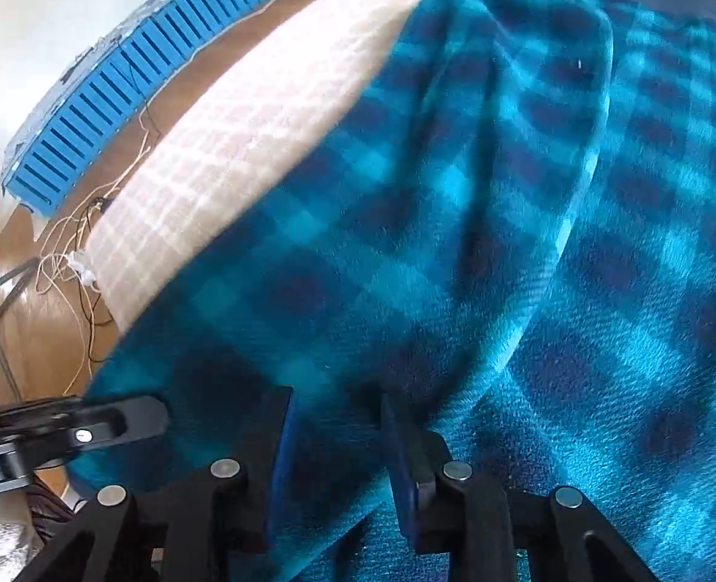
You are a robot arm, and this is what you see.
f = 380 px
[request] How much extra distance from the camera does pixel <347, 44> have compared with pixel <550, 266>?
[reply] 19.8 cm
[request] how far between pixel <347, 44> and pixel <358, 51>
[reply] 2.6 cm
[request] How far is pixel <81, 27> to pixel <246, 535>?
[reply] 271.5 cm
[request] Could you check if pixel <358, 51> is closer to the camera than 47 cm?
[reply] Yes
[request] Pixel <48, 280> — depth?
[reply] 93.4 cm
[request] What's the distance between pixel <33, 234> and pixel <48, 280>?
[reply] 52.0 cm
